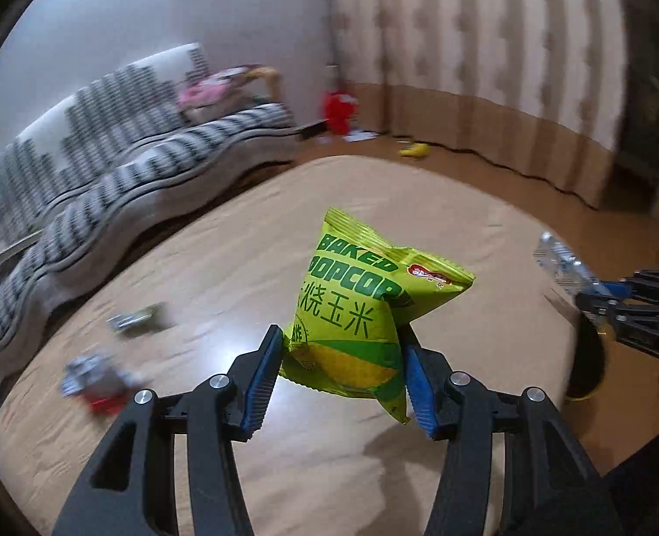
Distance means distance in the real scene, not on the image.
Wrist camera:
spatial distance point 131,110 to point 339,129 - 154.1 cm
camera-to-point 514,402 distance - 6.3 cm
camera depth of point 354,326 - 9.5 cm
